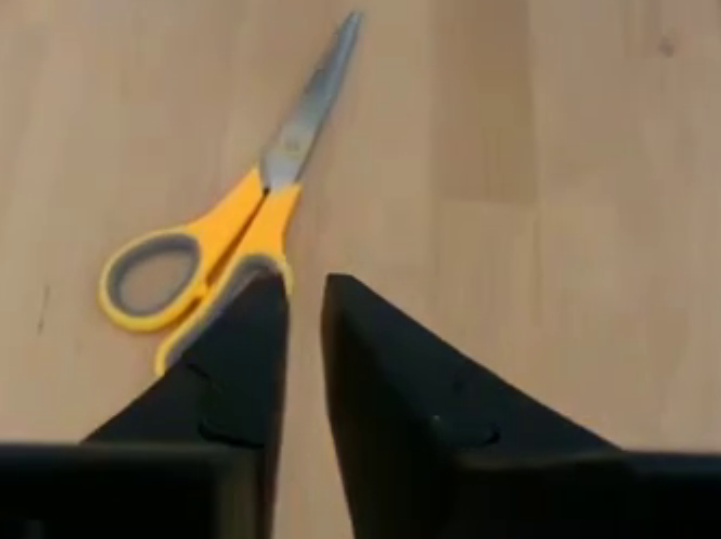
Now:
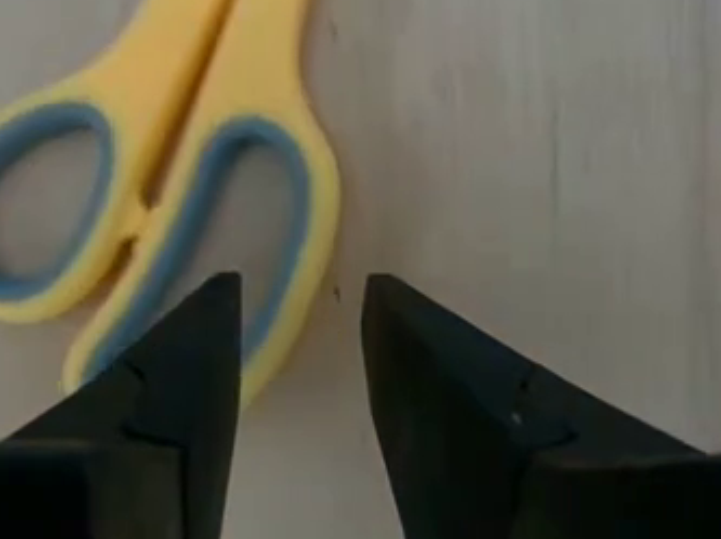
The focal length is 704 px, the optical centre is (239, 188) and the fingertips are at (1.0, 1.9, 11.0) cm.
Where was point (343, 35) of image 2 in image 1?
[302, 229]
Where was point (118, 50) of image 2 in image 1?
[207, 217]
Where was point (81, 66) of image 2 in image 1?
[186, 221]
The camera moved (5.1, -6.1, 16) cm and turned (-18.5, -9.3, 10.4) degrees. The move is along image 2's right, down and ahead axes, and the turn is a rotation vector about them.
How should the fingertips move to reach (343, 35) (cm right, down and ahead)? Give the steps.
In image 1: (302, 229)
Lens distortion: small
Corrected for the turn = (302, 229) rotated by (18.5, 9.3, -10.4) degrees = (410, -28)
Disparity in x = 410 − 343 = 67 px
Pixels from centre = 410 − 239 = 171 px
Depth = (focal length × move right − pixels from centre × move ahead) ÷ disparity = (704 × 5.1 − 171 × 16) ÷ 67 = (3590.4 − 2736) ÷ 67 = 854.4 ÷ 67 = 12.8 cm
Right of the camera = (x − centre x) × depth ÷ focal length = (343 − 239) × 12.8 ÷ 704 = 1.9 cm
Down from the camera = (y − centre y) × depth ÷ focal length = (35 − 188) × 12.8 ÷ 704 = -2.8 cm
From the fingertips = (right, down, depth) − fingertips = (1.9, -2.8, 12.8) − (1.0, 1.9, 11.0) = (0.9, -4.7, 1.8) cm
If I closed now, would that point be between the fingertips? no
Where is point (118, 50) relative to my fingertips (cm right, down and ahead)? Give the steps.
In image 1: (207, 217)
Lens distortion: small
Corrected for the turn = (207, 217) rotated by (18.5, 9.3, -10.4) degrees = (308, -21)
Disparity in x = 308 − 118 = 190 px
Pixels from centre = 308 − 239 = 69 px
Depth = (focal length × move right − pixels from centre × move ahead) ÷ disparity = (704 × 5.1 − 69 × 16) ÷ 190 = (3590.4 − 1104) ÷ 190 = 2486.4 ÷ 190 = 13.1 cm
Right of the camera = (x − centre x) × depth ÷ focal length = (118 − 239) × 13.1 ÷ 704 = -2.3 cm
Down from the camera = (y − centre y) × depth ÷ focal length = (50 − 188) × 13.1 ÷ 704 = -2.6 cm
From the fingertips = (right, down, depth) − fingertips = (-2.3, -2.6, 13.1) − (1.0, 1.9, 11.0) = (-3.3, -4.5, 2.1) cm
If I closed now, would that point be between the fingertips? no
